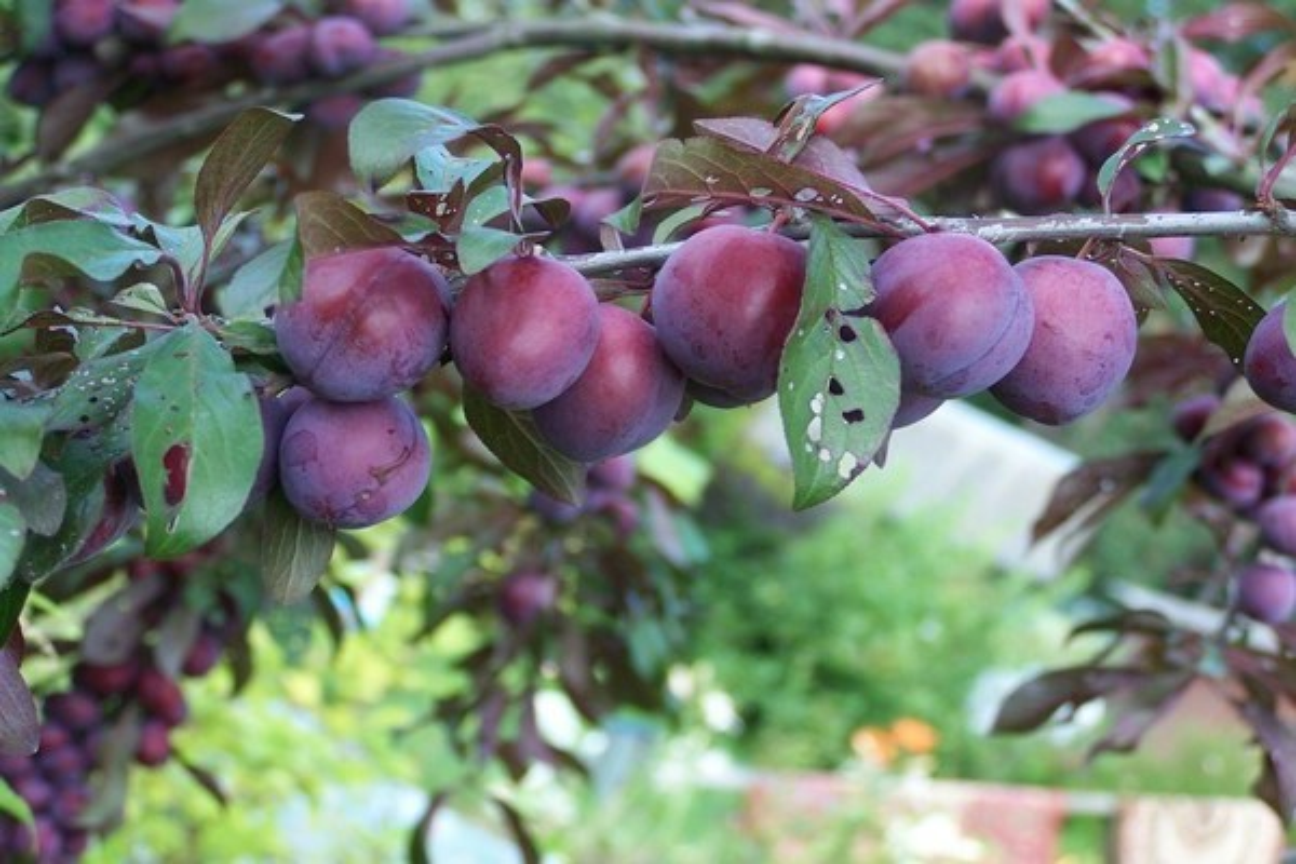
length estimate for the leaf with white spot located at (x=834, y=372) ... 0.057 m
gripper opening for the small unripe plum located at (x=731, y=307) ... 0.036 m
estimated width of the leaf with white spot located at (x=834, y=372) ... 0.026 m
